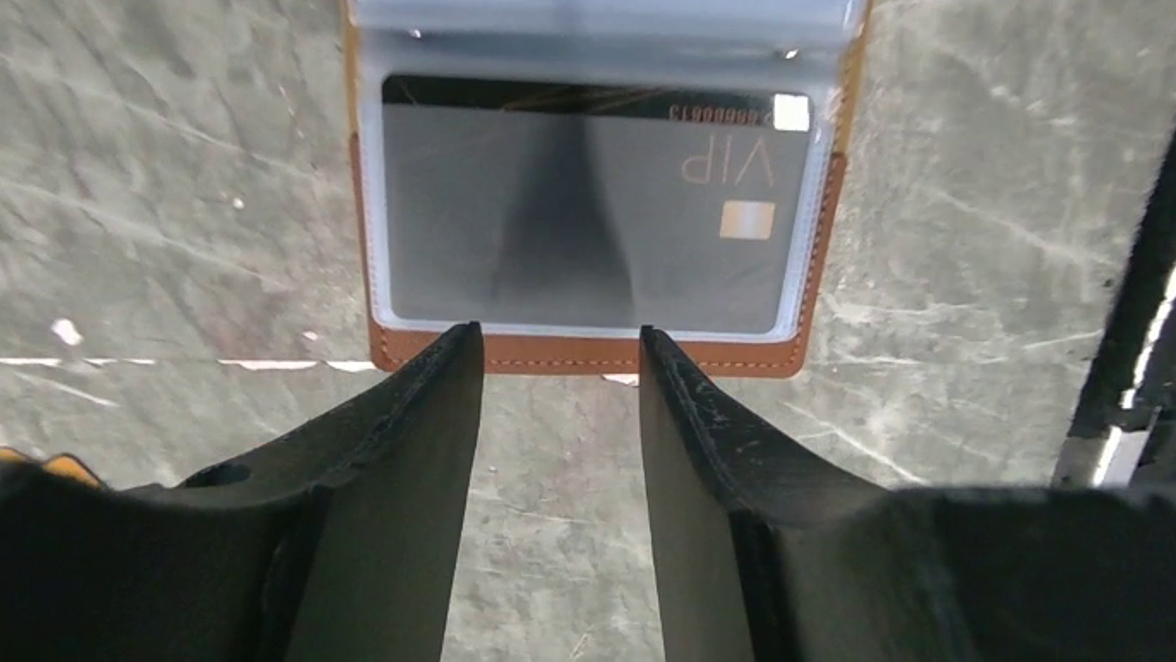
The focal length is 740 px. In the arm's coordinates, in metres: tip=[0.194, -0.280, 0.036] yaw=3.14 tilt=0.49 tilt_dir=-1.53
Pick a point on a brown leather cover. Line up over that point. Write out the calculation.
Brown leather cover: pixel (518, 354)
Spot straight below the gripper: (564, 304)
Error right in the picture: about -0.011 m
Error up in the picture: about -0.014 m
Picture right, in the arm's axes = (cos(yaw), sin(yaw)) = (cos(3.14), sin(3.14)) = (-1.000, 0.002)
Picture up, in the arm's axes = (-sin(yaw), cos(yaw)) = (-0.002, -1.000)
Move = error right * picture right + error up * picture up = -0.011 * (-1.000, 0.002) + (-0.014) * (-0.002, -1.000) = (0.011, 0.014) m
Target = tip + move = (0.194, -0.280) + (0.011, 0.014) = (0.205, -0.266) m
Distance to move = sqrt(0.011^2 + 0.014^2) = 0.018 m
Lined up before the move (within 0.02 m)? 0.018 < 0.02, so yes
